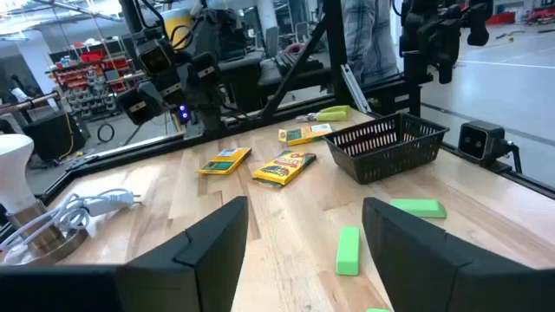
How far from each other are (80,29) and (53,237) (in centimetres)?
512.3

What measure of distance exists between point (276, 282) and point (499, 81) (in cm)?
307.2

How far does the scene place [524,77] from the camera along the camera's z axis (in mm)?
2499

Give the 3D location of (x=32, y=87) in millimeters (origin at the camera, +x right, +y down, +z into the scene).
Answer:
(-3749, -1070, 4209)

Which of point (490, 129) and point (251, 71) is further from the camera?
point (251, 71)

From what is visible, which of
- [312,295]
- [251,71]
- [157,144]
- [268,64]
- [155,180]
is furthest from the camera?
[268,64]

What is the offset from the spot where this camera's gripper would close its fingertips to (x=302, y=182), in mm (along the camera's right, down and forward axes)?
(32, 26, 420)

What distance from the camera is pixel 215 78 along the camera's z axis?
70.7 cm

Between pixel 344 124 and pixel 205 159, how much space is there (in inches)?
14.67

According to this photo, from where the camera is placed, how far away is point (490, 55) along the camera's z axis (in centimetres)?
315.4

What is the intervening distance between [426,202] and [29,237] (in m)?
0.614

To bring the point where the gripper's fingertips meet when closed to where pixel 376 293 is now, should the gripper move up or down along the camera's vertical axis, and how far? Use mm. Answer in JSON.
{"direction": "down", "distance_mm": 128}

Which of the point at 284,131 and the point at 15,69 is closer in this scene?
the point at 284,131

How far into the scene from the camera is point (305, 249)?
15.09 inches

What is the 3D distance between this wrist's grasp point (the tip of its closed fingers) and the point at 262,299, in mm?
266

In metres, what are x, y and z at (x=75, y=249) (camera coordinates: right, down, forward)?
(-0.360, 0.159, 0.488)

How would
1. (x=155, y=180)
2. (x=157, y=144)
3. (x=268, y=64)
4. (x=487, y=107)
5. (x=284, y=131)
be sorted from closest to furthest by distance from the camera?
1. (x=155, y=180)
2. (x=284, y=131)
3. (x=157, y=144)
4. (x=268, y=64)
5. (x=487, y=107)

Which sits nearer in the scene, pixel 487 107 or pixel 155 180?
pixel 155 180

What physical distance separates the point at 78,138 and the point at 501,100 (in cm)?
454.7

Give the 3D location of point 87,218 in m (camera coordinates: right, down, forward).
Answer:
(-0.369, 0.115, 0.532)

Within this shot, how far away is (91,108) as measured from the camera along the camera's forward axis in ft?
14.052

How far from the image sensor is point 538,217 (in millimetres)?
343

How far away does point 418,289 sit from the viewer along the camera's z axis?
0.071 meters

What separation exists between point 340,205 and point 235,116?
0.544 metres

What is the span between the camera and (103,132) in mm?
3589

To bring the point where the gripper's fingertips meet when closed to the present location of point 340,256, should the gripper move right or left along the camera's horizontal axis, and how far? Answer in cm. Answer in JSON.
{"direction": "right", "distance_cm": 6.2}

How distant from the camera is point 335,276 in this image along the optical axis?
33.3 centimetres
